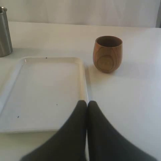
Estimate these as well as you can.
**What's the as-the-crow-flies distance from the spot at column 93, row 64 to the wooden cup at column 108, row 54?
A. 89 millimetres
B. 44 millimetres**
A

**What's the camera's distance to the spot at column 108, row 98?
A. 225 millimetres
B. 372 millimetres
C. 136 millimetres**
B

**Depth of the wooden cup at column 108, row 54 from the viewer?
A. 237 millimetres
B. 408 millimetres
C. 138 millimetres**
B

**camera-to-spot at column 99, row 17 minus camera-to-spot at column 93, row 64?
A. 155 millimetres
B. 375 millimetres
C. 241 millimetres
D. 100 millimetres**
C

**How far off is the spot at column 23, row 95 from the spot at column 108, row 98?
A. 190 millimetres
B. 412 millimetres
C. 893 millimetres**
A

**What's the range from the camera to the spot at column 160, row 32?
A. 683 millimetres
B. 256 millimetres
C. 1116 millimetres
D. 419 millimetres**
A

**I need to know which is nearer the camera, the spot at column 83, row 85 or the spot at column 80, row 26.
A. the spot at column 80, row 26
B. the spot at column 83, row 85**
B

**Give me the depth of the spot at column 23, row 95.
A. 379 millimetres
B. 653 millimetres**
A

